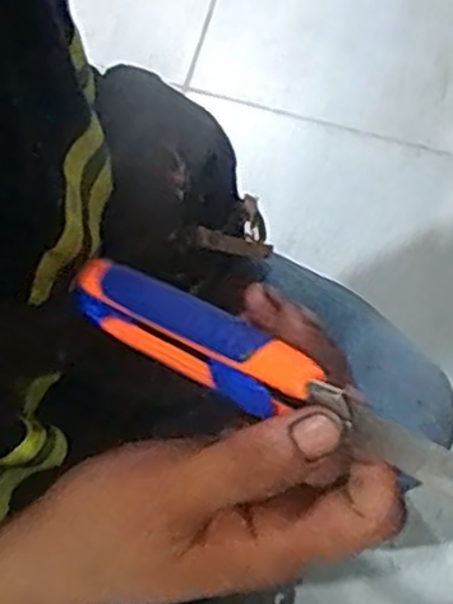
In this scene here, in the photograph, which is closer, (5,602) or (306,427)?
(306,427)

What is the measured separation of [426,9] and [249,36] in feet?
0.784

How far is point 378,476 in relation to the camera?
24.8 centimetres

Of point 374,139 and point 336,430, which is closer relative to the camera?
point 336,430

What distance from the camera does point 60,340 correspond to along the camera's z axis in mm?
387

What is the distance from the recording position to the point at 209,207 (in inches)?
18.31

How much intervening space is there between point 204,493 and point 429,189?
0.773 metres

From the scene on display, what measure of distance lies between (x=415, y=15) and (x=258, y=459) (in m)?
0.944

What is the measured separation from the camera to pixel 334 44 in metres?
1.046

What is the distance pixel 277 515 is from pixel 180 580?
0.038 metres

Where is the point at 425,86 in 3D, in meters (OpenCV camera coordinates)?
(0.256, -0.274, 1.010)

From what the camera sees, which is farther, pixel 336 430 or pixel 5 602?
pixel 5 602

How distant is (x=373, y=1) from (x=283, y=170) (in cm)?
28.9

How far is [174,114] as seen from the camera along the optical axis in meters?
0.522

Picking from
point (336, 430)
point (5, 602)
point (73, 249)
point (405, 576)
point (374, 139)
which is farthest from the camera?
point (374, 139)

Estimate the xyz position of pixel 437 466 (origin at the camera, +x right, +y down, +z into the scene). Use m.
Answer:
(0.061, 0.048, 0.221)

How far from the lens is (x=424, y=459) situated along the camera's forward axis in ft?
0.734

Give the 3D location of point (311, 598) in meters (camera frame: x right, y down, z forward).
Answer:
(0.093, 0.324, 0.832)

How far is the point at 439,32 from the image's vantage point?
1041 millimetres

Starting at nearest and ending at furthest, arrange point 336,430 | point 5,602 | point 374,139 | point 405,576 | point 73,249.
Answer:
point 336,430 → point 5,602 → point 73,249 → point 405,576 → point 374,139

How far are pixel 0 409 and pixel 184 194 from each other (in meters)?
0.164

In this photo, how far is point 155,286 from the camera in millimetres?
322

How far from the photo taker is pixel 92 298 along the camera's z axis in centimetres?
34.9
